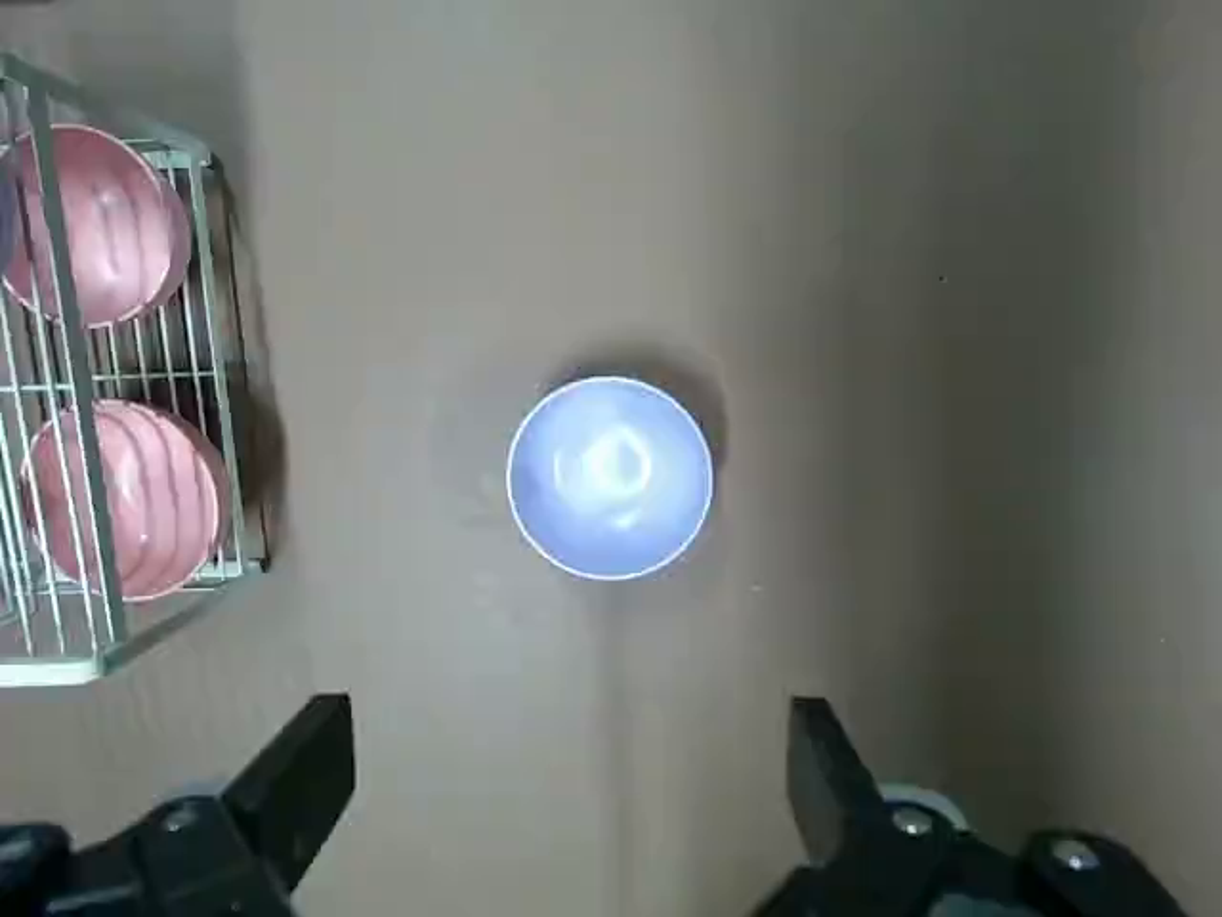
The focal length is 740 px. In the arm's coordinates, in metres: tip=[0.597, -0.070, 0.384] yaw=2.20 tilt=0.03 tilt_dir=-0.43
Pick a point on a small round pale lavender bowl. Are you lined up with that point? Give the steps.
Small round pale lavender bowl: at (611, 478)
Where the gripper would land: (623, 469)
Gap right in the image ~ -0.008 m
Gap up in the image ~ -0.006 m
Image right, in the arm's axes = (cos(yaw), sin(yaw)) = (cos(2.20), sin(2.20)) = (-0.589, 0.808)
Image up, in the arm's axes = (-sin(yaw), cos(yaw)) = (-0.808, -0.589)
Move = gap right * image right + gap up * image up = -0.008 * (-0.589, 0.808) + (-0.006) * (-0.808, -0.589) = (0.010, -0.003) m
Goal = tip + move = (0.597, -0.070) + (0.010, -0.003) = (0.607, -0.073) m
Distance to move = sqrt(0.010**2 + (-0.003)**2) = 0.010 m
Lined up (within 0.02 m)? 0.010 < 0.02, so yes
